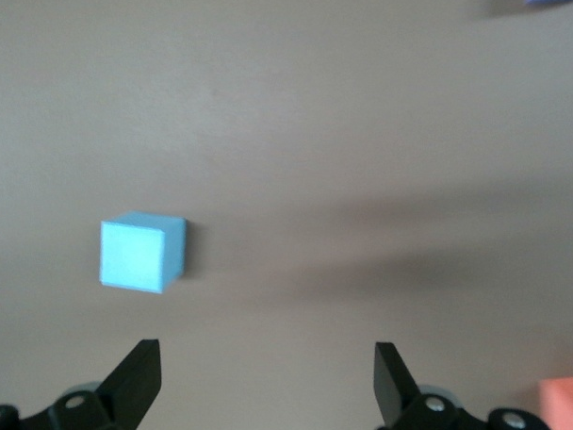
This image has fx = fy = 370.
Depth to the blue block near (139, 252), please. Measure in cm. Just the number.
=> 34.1
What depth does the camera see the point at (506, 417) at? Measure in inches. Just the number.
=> 3.7
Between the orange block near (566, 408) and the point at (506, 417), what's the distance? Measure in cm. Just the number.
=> 39.0
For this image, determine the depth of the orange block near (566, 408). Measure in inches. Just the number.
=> 14.6
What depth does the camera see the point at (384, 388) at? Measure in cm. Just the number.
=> 13.0
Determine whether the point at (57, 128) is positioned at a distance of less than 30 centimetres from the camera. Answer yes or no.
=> No
